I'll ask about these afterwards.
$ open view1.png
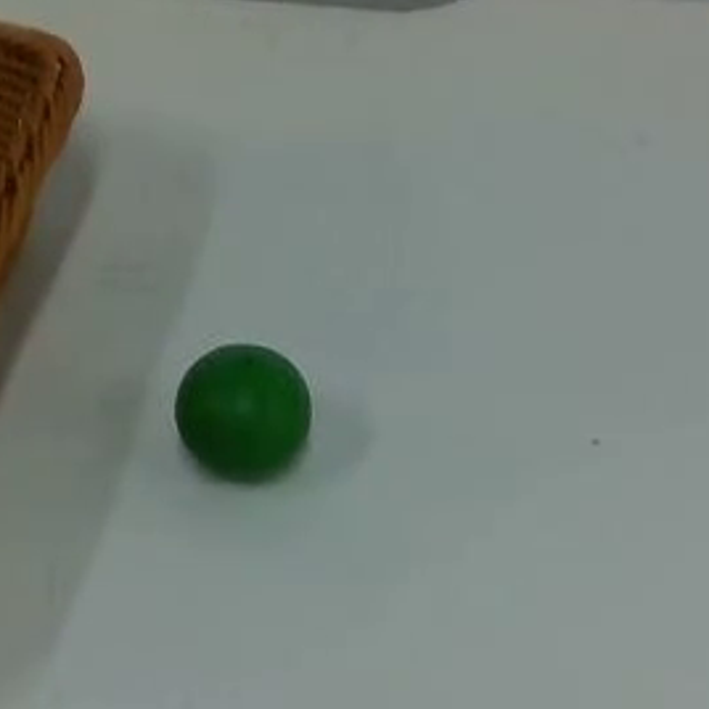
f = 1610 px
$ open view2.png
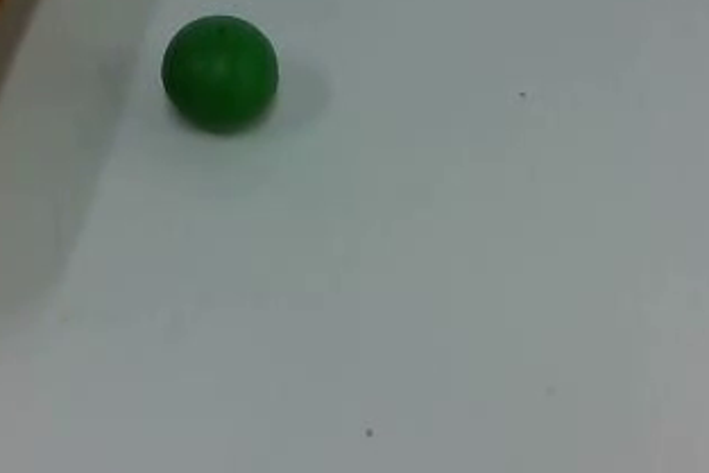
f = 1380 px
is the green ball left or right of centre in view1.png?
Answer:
Left
